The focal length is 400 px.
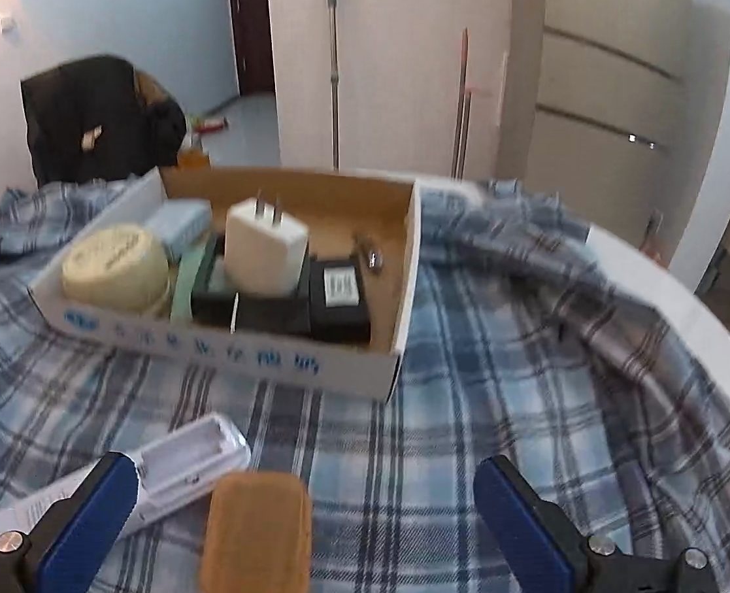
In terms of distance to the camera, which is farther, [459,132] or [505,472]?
[459,132]

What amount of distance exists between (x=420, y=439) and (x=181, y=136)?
4.945 feet

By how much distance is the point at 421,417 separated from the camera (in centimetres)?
19.9

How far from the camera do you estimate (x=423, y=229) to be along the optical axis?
318 mm

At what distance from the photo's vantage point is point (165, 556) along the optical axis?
129 mm

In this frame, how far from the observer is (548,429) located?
0.19 metres

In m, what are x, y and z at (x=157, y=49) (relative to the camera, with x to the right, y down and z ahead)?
(-1.481, -1.977, 2.368)

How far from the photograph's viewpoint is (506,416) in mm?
198

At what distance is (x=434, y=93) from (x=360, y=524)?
5.365 ft

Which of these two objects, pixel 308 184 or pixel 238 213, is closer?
pixel 238 213

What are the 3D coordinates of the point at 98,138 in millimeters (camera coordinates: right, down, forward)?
(-938, -616, 1154)

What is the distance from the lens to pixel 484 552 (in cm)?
14.4

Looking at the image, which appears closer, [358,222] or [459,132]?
[358,222]

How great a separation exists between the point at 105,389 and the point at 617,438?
0.30 m

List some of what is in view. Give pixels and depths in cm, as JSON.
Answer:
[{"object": "orange flat case", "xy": [257, 552], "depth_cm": 12.6}, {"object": "shallow cardboard box", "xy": [232, 355], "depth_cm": 19.7}, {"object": "white plug adapter", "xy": [265, 250], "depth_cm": 21.6}, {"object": "round cream tin", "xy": [116, 262], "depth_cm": 20.8}, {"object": "white remote", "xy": [180, 473], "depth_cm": 15.2}]

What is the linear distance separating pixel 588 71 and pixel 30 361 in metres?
1.37

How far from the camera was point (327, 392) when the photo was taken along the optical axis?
8.14 inches

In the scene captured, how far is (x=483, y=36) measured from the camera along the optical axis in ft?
4.24
